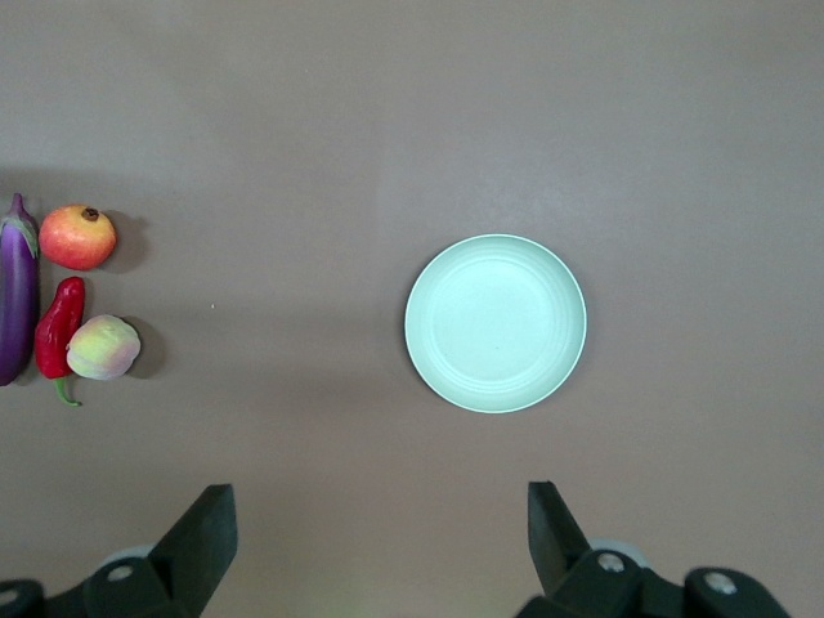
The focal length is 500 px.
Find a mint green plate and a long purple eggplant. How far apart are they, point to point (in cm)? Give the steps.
Mint green plate: at (496, 309), depth ≈ 63.6 cm
Long purple eggplant: at (18, 232), depth ≈ 62.9 cm
Difference across the image ≈ 61.7 cm
Depth difference = 63.6 - 62.9 = 0.7 cm
Total distance = sqrt(difference across the image^2 + depth difference^2) = sqrt(61.7^2 + 0.7^2) = 61.7 cm
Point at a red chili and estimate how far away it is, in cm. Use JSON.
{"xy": [56, 328], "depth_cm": 62.6}
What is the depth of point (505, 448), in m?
0.663
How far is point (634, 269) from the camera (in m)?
0.628
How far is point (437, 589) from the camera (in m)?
0.692
